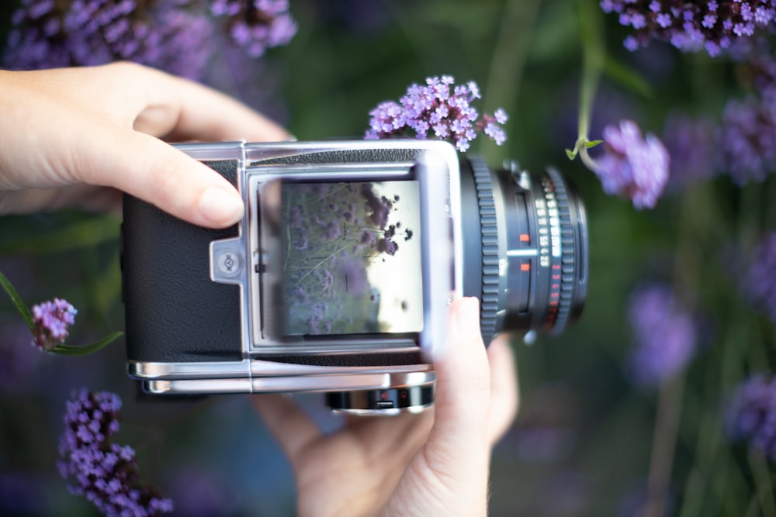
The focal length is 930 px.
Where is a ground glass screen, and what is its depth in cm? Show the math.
Location: (351, 258)
Opposite edges: (351, 184), (351, 332)
Apparent size = 332 - 184 = 148 px
Physical size ≈ 5.4 cm
Distance = focal length · physical size / apparent size = 930 · 5.4 / 148 = 33.9 cm
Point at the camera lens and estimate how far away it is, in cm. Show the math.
Location: (523, 248)
Opposite edges: (504, 169), (542, 330)
Apparent size = √((542 - 504)² + (330 - 169)²) = 165 px
Physical size ≈ 6.5 cm
Distance = focal length · physical size / apparent size = 930 · 6.5 / 165 = 36.6 cm
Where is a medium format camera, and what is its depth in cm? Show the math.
Location: (347, 271)
Opposite edges: (126, 306), (583, 232)
Apparent size = √((583 - 126)² + (306 - 232)²) = 463 px
Physical size ≈ 16.7 cm
Distance = focal length · physical size / apparent size = 930 · 16.7 / 463 = 33.5 cm
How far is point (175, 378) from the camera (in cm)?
33.5
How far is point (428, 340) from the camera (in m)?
0.33
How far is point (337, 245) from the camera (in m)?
0.34
